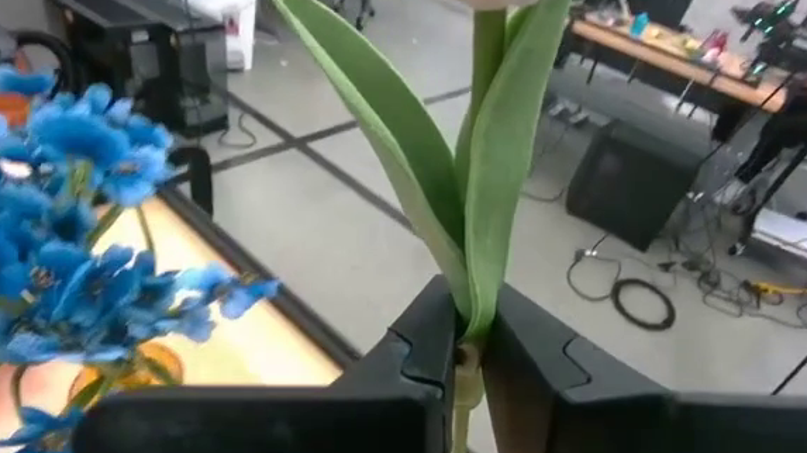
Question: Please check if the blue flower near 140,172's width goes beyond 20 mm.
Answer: yes

